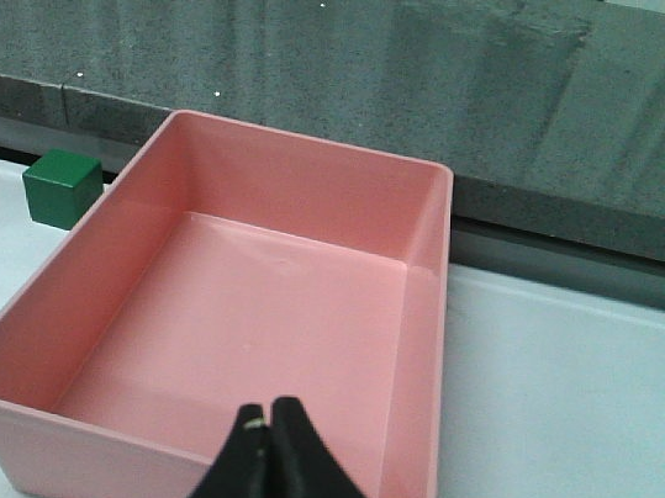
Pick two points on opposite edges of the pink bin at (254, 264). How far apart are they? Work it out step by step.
Physical size ≈ 25.0 cm
Opposite edges: (4, 310), (442, 334)
Apparent size = √((442 − 4)² + (334 − 310)²) = 439 px
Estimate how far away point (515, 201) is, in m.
0.511
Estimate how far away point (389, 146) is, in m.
0.536
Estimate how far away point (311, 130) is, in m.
0.542
